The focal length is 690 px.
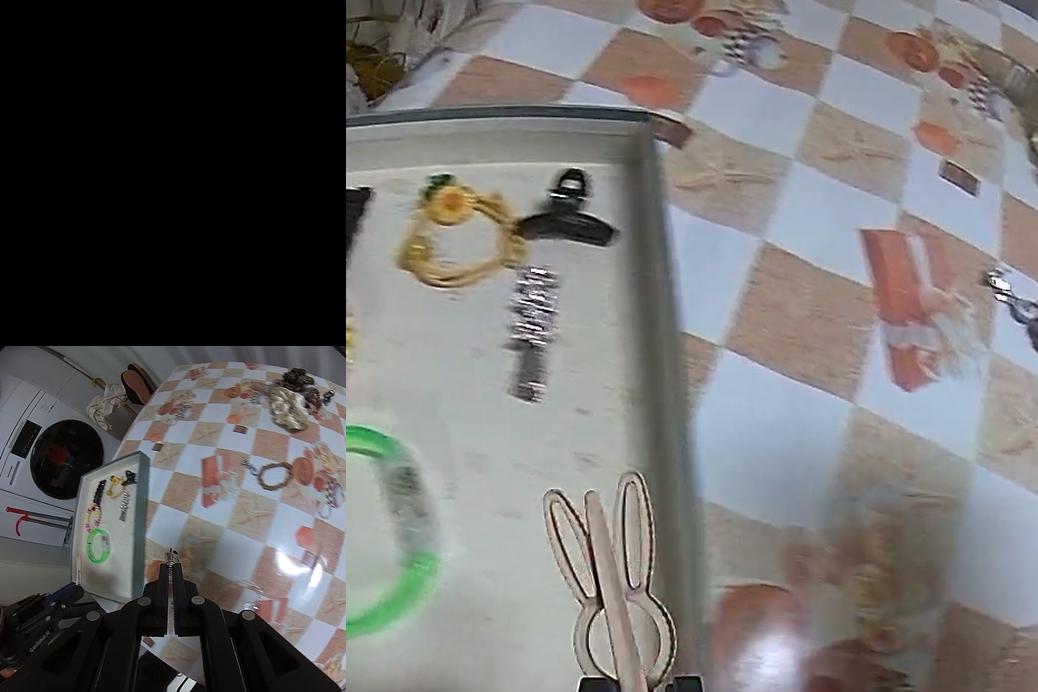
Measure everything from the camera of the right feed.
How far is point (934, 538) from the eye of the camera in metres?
0.27

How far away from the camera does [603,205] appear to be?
319 millimetres

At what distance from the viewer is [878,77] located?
433mm

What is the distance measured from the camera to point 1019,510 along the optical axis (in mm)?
289

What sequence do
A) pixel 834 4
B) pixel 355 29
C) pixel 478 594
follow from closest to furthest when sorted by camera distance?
pixel 478 594, pixel 834 4, pixel 355 29

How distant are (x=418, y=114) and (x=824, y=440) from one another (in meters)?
0.23

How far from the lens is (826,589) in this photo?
9.96 inches

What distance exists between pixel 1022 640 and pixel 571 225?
10.55 inches

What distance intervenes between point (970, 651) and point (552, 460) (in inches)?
7.46

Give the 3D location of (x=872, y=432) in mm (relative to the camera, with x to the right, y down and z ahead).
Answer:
(79, 36, 292)

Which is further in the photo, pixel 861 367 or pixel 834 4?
pixel 834 4

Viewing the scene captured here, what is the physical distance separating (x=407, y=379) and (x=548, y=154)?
13.3cm

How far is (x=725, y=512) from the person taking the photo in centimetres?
26.1

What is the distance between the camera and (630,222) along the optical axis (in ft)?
1.03

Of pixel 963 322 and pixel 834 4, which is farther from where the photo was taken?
pixel 834 4

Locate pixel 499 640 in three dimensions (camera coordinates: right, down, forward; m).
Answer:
(-0.067, 0.101, 0.216)

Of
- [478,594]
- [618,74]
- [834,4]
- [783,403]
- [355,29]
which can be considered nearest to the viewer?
[478,594]

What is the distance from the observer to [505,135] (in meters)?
0.31

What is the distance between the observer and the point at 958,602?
261mm

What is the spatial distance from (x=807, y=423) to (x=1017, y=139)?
0.30 m

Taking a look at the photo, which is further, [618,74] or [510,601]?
[618,74]

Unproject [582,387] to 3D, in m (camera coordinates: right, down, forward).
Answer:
(-0.043, 0.016, 0.270)

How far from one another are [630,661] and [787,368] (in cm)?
19.1
